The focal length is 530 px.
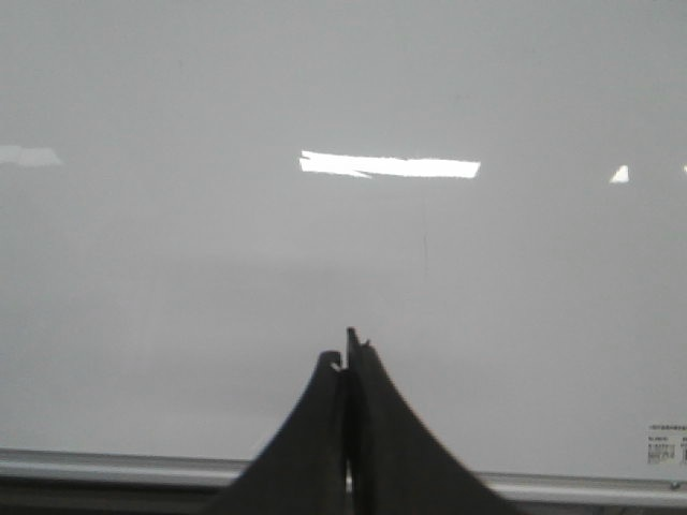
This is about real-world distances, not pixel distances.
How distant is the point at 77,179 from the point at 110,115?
4.7cm

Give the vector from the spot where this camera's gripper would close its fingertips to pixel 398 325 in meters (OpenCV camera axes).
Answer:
(0.036, 0.022, 0.235)

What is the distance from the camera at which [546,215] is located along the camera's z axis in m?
0.346

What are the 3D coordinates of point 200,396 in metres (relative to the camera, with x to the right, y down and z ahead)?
(-0.094, 0.101, 0.356)

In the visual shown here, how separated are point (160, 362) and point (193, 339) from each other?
0.027 meters

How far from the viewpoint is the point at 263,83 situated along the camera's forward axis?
1.136ft

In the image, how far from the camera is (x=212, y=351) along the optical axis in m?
0.354

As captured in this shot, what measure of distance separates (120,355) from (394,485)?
331mm

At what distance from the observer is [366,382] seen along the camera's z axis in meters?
0.096

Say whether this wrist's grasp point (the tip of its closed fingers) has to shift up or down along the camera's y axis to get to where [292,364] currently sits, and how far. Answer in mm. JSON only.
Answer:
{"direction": "down", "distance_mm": 48}

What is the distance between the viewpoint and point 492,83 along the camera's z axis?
0.342m

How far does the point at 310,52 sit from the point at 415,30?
0.226 feet

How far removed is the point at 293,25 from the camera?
344mm

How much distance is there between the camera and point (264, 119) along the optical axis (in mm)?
348

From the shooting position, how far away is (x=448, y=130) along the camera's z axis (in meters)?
0.344

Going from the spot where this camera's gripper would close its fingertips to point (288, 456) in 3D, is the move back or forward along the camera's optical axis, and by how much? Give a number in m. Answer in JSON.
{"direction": "back", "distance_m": 0.042}

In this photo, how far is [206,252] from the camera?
35.1cm

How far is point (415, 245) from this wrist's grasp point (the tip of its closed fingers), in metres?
0.239

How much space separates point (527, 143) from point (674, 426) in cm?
21.3

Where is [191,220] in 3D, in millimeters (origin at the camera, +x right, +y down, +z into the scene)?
(-98, -16, 350)

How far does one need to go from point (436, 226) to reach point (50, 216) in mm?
255

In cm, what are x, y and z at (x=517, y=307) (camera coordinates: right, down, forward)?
(11.7, 4.1, 35.0)
